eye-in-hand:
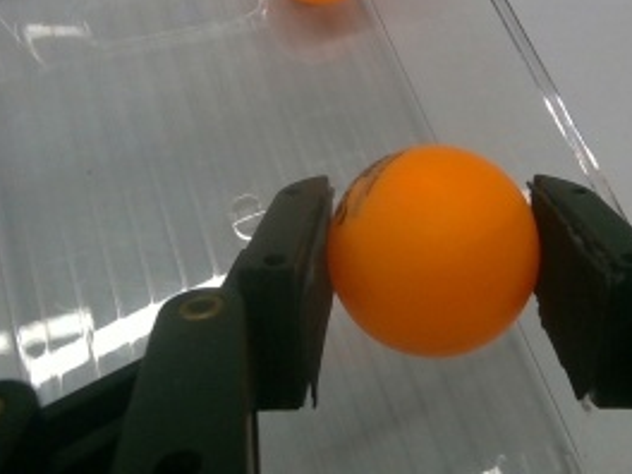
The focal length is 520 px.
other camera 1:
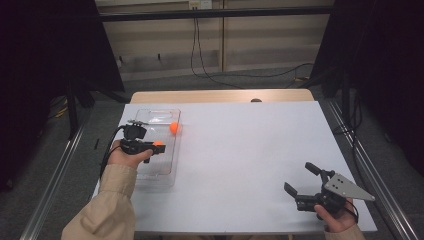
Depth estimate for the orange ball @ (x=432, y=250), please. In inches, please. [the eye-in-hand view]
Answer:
I'd say 3 inches.
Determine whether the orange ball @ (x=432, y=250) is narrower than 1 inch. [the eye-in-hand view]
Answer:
No.
